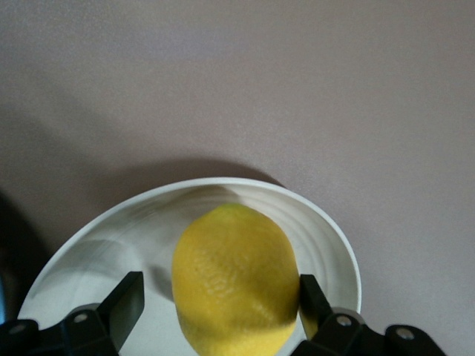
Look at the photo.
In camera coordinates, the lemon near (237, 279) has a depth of 12.2 cm.
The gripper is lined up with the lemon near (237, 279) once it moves 0.9 cm to the right and 2.4 cm up.
